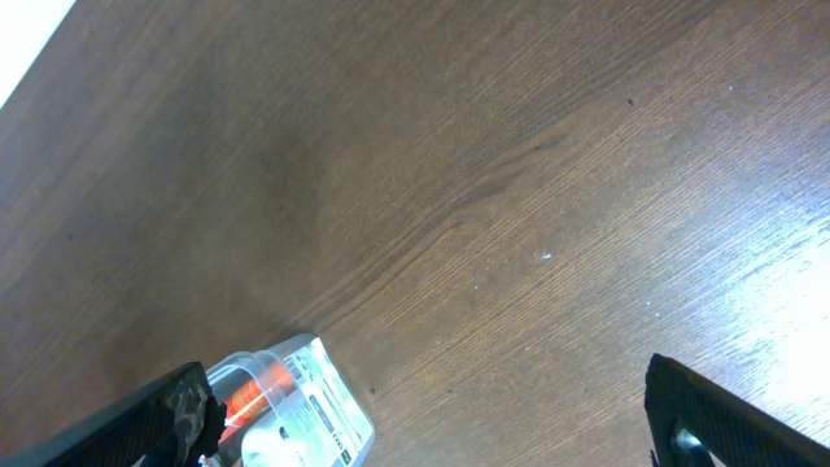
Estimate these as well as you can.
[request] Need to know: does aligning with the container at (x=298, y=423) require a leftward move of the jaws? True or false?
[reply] true
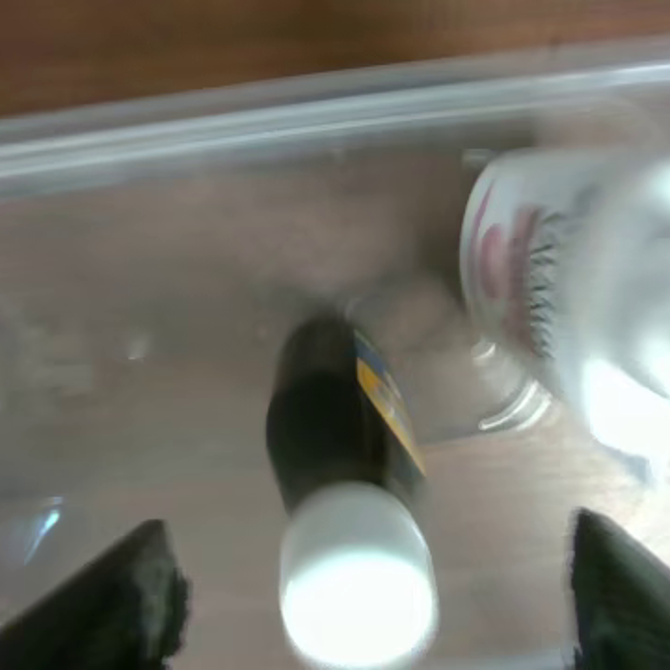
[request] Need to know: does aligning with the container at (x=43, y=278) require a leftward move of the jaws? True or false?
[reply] true
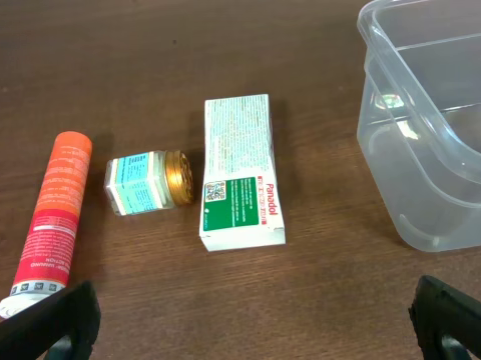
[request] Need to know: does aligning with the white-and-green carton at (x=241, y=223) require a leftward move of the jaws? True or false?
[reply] true
